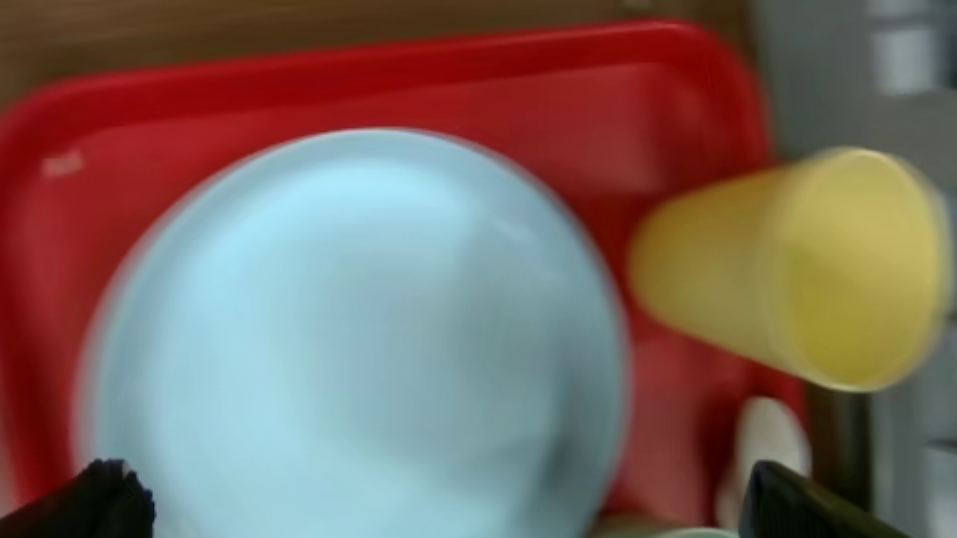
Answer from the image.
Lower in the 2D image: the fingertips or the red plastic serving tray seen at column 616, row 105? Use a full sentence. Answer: The fingertips are lower in the 2D image.
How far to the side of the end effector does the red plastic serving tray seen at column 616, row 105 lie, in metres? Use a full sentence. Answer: For the fingers to line up with the red plastic serving tray seen at column 616, row 105, the hand should shift 0.071 metres right.
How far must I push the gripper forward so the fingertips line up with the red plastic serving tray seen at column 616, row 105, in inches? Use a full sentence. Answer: The fingertips would come level with the red plastic serving tray seen at column 616, row 105 after a forward move of 7.8 inches.
